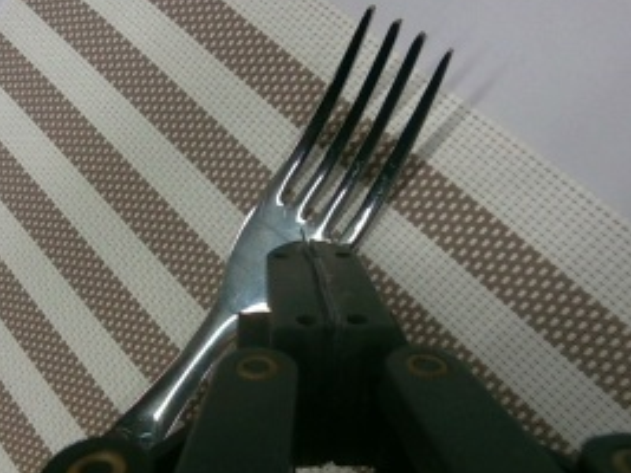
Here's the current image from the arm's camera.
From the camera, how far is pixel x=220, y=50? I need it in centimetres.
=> about 13 centimetres
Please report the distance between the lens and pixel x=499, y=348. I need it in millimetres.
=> about 105 millimetres
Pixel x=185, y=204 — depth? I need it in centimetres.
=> about 12 centimetres
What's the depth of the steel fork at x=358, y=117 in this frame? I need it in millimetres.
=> about 115 millimetres
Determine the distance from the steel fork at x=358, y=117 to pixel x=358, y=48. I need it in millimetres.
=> about 16 millimetres
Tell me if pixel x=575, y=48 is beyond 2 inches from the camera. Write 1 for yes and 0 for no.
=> 1
